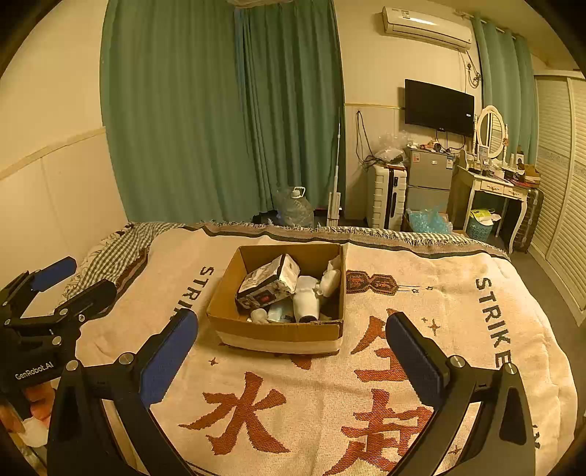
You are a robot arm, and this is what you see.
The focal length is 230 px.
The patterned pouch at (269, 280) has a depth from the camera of 40cm.
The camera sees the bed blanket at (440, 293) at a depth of 42cm.
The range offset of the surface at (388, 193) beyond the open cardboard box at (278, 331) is 132cm.
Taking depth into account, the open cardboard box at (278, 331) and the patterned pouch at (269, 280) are 11cm apart.
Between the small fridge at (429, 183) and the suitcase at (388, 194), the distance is 36cm.
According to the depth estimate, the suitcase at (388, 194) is 164cm from the camera.
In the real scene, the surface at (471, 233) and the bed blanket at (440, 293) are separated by 167cm, point to point.
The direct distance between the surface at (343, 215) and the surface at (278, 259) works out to 192cm.
